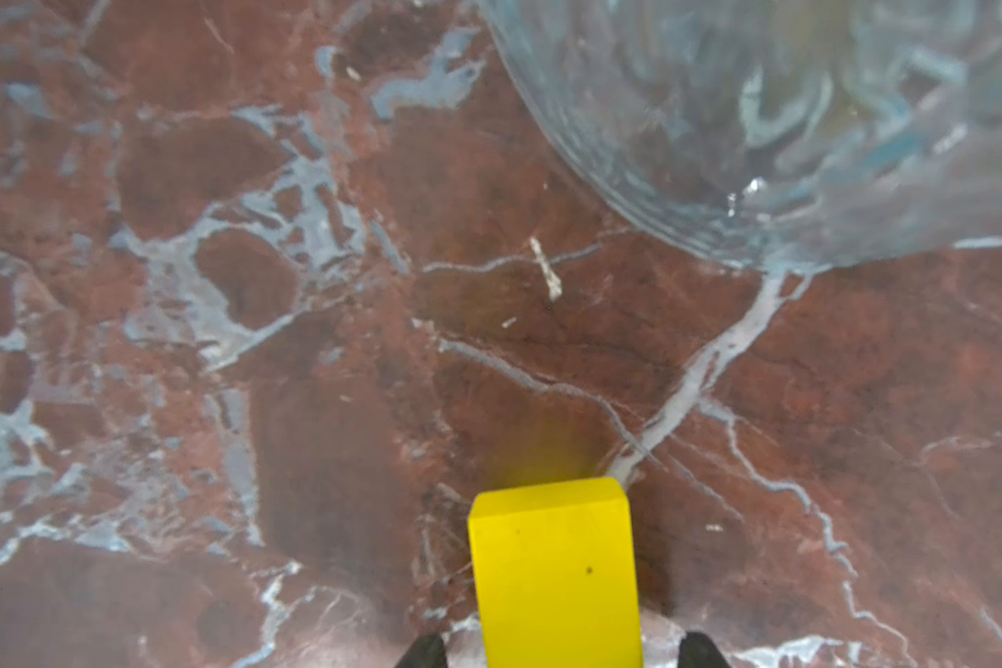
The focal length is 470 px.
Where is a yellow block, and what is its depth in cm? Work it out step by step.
Position in the image: (554, 562)
Edges: (487, 660), (639, 643)
Apparent size = √((639 - 487)² + (660 - 643)²) = 153 px
Physical size ≈ 2.8 cm
Depth = focal length × physical size / apparent size = 470 × 2.8 / 153 = 8.6 cm
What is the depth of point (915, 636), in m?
0.110
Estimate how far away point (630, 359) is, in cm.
9.9
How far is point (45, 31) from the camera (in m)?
0.088
